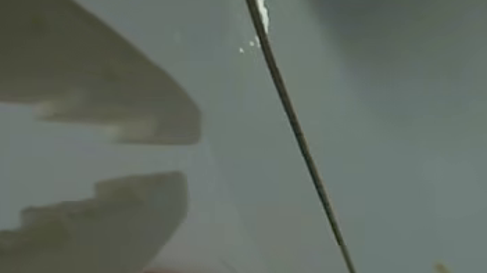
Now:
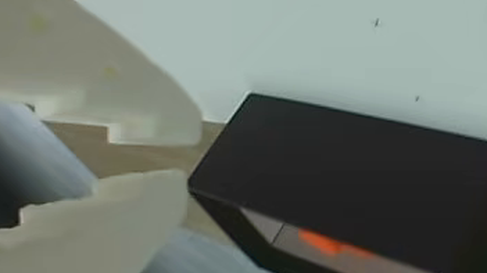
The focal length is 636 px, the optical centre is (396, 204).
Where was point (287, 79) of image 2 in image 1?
out of view
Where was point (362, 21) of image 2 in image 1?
out of view
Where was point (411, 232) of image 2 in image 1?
out of view
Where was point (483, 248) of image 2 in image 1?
out of view
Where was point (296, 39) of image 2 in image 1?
out of view
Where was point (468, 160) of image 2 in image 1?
out of view
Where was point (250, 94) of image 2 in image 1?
out of view
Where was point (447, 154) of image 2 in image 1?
out of view
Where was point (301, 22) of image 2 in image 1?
out of view
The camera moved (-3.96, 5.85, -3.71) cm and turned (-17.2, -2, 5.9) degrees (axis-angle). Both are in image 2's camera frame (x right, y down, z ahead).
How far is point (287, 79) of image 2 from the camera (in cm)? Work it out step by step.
Match in image 1: out of view, so can't triangulate
Depth by eye ≈ 29.8 cm
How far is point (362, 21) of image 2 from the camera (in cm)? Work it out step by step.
Match in image 1: out of view, so can't triangulate
Depth by eye ≈ 23.3 cm
